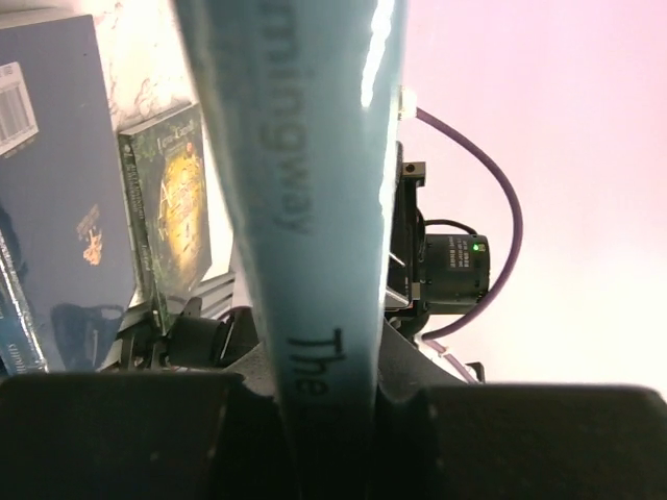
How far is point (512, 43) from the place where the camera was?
757 millimetres

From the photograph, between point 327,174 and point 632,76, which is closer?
point 327,174

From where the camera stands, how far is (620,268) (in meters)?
0.782

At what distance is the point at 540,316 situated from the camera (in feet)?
2.609

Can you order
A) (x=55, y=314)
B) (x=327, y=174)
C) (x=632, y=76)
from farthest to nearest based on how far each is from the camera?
(x=632, y=76)
(x=55, y=314)
(x=327, y=174)

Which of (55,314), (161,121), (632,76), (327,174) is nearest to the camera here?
(327,174)

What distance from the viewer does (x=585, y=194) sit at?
2.537 ft

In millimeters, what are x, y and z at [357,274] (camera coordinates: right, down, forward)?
(3, 3, 60)

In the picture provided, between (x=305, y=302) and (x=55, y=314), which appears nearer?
(x=305, y=302)

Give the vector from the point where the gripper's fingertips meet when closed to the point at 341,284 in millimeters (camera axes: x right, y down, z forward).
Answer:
(2, -14, -89)

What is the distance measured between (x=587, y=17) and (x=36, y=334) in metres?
0.951

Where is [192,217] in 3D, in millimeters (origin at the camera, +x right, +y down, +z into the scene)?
(-171, -40, 473)

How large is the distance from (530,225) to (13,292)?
79.2 centimetres

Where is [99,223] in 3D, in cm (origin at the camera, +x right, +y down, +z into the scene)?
(-16.3, -1.9, 27.5)

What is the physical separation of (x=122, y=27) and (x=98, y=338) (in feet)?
0.779

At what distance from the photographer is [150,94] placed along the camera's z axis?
37.4cm

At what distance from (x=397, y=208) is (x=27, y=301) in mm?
200

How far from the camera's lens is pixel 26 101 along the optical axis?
0.187 metres

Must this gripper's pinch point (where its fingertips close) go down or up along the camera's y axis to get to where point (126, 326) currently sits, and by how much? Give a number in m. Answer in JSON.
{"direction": "down", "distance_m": 0.056}

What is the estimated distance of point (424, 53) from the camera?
763 millimetres

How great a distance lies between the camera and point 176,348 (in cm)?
9.6

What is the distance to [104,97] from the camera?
277mm

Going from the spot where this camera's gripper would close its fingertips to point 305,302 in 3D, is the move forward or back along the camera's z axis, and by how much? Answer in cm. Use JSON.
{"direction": "back", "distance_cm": 8.8}

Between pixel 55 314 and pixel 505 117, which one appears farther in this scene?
pixel 505 117

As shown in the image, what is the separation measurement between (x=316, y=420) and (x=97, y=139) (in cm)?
26.8

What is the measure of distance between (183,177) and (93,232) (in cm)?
18.5

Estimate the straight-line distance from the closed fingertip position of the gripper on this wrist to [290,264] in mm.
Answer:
94
